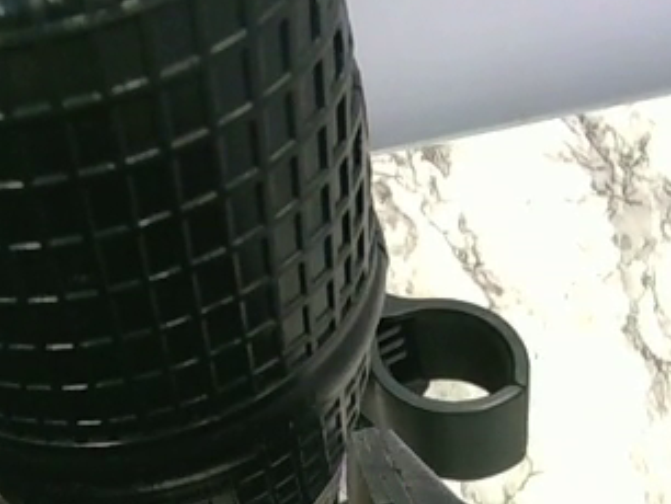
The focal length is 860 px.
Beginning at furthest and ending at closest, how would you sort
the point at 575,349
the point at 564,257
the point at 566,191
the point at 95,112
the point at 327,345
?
the point at 566,191
the point at 564,257
the point at 575,349
the point at 327,345
the point at 95,112

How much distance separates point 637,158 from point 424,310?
441mm

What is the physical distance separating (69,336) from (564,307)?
54.1 centimetres

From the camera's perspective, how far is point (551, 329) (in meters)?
0.564

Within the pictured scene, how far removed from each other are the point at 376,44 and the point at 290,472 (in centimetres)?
62.9

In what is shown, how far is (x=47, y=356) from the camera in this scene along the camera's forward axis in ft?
0.207

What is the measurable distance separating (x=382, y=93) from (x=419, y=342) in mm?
453

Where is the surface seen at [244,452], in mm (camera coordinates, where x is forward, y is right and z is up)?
(76, -8, -18)

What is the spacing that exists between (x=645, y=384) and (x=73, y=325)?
20.26 inches

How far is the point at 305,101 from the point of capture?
0.065 metres

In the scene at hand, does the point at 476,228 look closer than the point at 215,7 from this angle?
No

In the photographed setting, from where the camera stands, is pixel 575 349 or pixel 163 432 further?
pixel 575 349

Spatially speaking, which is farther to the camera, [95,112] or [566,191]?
[566,191]

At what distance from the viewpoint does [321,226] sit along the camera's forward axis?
72mm

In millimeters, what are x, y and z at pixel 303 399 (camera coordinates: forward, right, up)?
(78, -3, -13)

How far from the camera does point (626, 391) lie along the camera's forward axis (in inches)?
20.72

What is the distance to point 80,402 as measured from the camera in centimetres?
6.6

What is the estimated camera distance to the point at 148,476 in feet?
0.238

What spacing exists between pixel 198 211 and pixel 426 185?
2.023 feet

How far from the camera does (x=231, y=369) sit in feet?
0.231

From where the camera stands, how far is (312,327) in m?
0.075

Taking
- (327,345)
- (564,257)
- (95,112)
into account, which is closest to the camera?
(95,112)

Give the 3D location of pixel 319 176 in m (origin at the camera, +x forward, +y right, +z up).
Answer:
(0.069, -0.001, 0.006)
